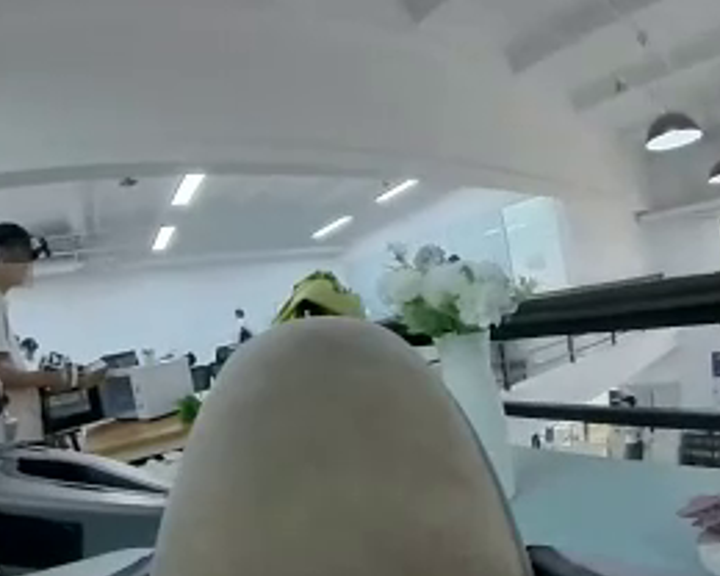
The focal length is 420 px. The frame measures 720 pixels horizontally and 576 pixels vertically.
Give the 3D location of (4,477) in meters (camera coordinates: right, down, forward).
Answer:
(-0.132, 0.066, 0.116)

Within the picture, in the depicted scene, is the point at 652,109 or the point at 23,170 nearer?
the point at 23,170

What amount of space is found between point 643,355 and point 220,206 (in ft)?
18.404

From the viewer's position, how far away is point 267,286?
5.497 metres

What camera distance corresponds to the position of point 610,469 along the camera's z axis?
52.4 cm

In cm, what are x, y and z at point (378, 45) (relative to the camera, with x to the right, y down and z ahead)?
(15.7, -213.3, 347.2)

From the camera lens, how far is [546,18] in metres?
3.722

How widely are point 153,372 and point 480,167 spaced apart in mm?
3437

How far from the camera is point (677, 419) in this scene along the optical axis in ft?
1.947

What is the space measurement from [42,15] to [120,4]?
20.00 inches

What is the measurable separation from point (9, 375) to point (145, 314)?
156.21 inches

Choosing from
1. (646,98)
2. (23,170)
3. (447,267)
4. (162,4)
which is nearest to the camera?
(447,267)

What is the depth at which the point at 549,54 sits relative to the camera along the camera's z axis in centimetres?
401.5

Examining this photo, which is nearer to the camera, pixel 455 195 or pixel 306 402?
pixel 306 402

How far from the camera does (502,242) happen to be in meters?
5.368

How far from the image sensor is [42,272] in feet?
15.073

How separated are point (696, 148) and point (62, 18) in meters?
7.266

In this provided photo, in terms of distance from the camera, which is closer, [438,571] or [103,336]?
[438,571]

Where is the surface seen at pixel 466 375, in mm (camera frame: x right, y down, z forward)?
(141, 113, 533)

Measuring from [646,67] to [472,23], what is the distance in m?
2.270

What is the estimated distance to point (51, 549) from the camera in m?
0.102

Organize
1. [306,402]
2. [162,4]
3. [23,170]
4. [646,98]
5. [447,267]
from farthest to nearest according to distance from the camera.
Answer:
1. [646,98]
2. [162,4]
3. [23,170]
4. [447,267]
5. [306,402]

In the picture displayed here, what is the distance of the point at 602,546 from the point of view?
1.161 ft
